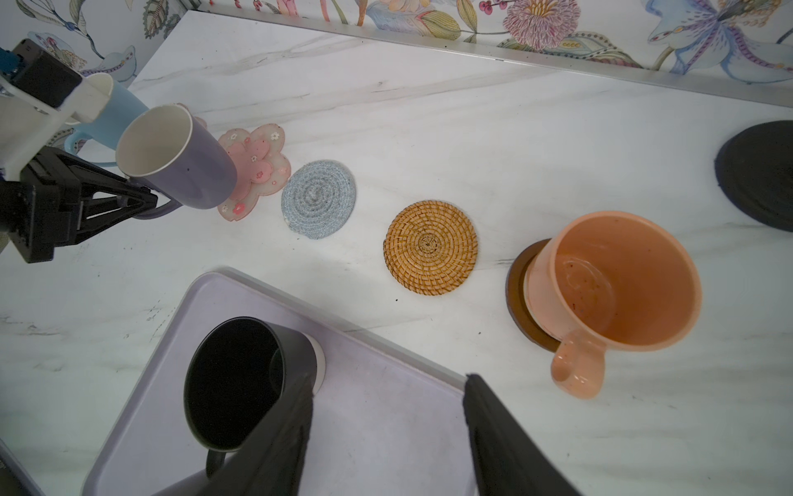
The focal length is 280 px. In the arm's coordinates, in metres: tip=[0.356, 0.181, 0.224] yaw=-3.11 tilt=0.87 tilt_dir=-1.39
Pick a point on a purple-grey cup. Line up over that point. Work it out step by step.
Purple-grey cup: at (158, 138)
Spot straight below the gripper: (424, 373)
Error right in the image ≈ -0.295 m
Error up in the image ≈ 0.233 m
Image right, in the arm's axes = (cos(yaw), sin(yaw)) = (cos(-3.11), sin(-3.11)) = (-1.000, -0.032)
Image up, in the arm's axes = (-sin(yaw), cos(yaw)) = (0.032, -1.000)
Move = error right × image right + error up × image up = -0.295 × (-1.000, -0.032) + 0.233 × (0.032, -1.000) = (0.302, -0.224) m
New position = tip + move = (0.356, 0.181) + (0.302, -0.224) = (0.658, -0.043) m
Length of the move = √(0.302² + (-0.224)²) = 0.376 m
Already lined up (within 0.02 m)? 0.376 ≥ 0.02, so no
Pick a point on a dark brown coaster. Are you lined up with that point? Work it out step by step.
Dark brown coaster: at (516, 302)
Spot straight below the gripper: (424, 373)
Error right in the image ≈ 0.097 m
Error up in the image ≈ 0.063 m
Image right, in the arm's axes = (cos(yaw), sin(yaw)) = (cos(-3.11), sin(-3.11)) = (-1.000, -0.032)
Image up, in the arm's axes = (-sin(yaw), cos(yaw)) = (0.032, -1.000)
Move = error right × image right + error up × image up = 0.097 × (-1.000, -0.032) + 0.063 × (0.032, -1.000) = (-0.095, -0.066) m
New position = tip + move = (0.356, 0.181) + (-0.095, -0.066) = (0.261, 0.115) m
Length of the move = √((-0.095)² + (-0.066)²) = 0.116 m
Lined up (within 0.02 m)? 0.116 ≥ 0.02, so no
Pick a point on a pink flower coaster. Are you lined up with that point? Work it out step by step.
Pink flower coaster: at (254, 149)
Spot straight below the gripper: (424, 373)
Error right in the image ≈ -0.247 m
Error up in the image ≈ 0.291 m
Image right, in the arm's axes = (cos(yaw), sin(yaw)) = (cos(-3.11), sin(-3.11)) = (-1.000, -0.032)
Image up, in the arm's axes = (-sin(yaw), cos(yaw)) = (0.032, -1.000)
Move = error right × image right + error up × image up = -0.247 × (-1.000, -0.032) + 0.291 × (0.032, -1.000) = (0.256, -0.283) m
New position = tip + move = (0.356, 0.181) + (0.256, -0.283) = (0.612, -0.102) m
Length of the move = √(0.256² + (-0.283)²) = 0.382 m
Lined up (within 0.02 m)? 0.382 ≥ 0.02, so no
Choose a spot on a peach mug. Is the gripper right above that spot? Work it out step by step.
Peach mug: at (612, 292)
Spot straight below the gripper: (424, 373)
Error right in the image ≈ 0.179 m
Error up in the image ≈ 0.067 m
Image right, in the arm's axes = (cos(yaw), sin(yaw)) = (cos(-3.11), sin(-3.11)) = (-1.000, -0.032)
Image up, in the arm's axes = (-sin(yaw), cos(yaw)) = (0.032, -1.000)
Move = error right × image right + error up × image up = 0.179 × (-1.000, -0.032) + 0.067 × (0.032, -1.000) = (-0.177, -0.073) m
New position = tip + move = (0.356, 0.181) + (-0.177, -0.073) = (0.179, 0.108) m
Length of the move = √((-0.177)² + (-0.073)²) = 0.191 m
Lined up (within 0.02 m)? 0.191 ≥ 0.02, so no
